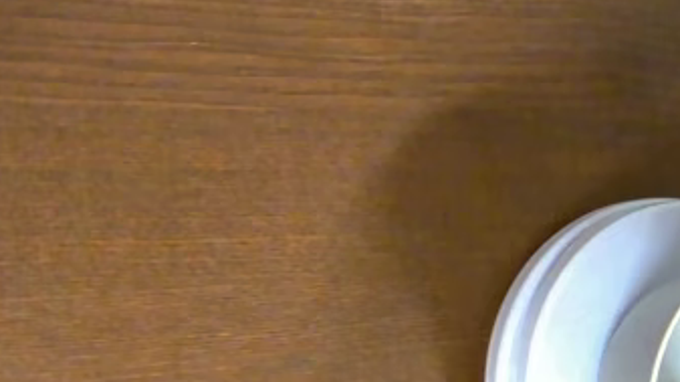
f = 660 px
please estimate depth for the spot at [658, 180]
30.0 centimeters
I wonder if the spot at [628, 9] is further away from the camera than the spot at [212, 152].
Yes
For this image, is the spot at [531, 85] less than 12 centimeters away from the camera?
No
